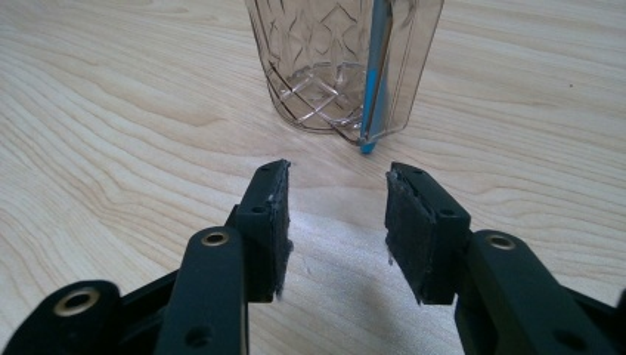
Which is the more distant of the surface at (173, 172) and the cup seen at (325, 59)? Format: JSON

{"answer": "surface at (173, 172)"}

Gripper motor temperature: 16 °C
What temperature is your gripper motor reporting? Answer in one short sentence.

My gripper motor is reporting 16 °C.

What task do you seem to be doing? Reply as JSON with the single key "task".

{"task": "possibly reaching for the clear cup or the blue object in it"}

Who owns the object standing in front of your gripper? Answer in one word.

Unknown

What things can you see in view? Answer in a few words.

Clear patterned cup, thin blue object, wood-grain surface, black gripper fingers

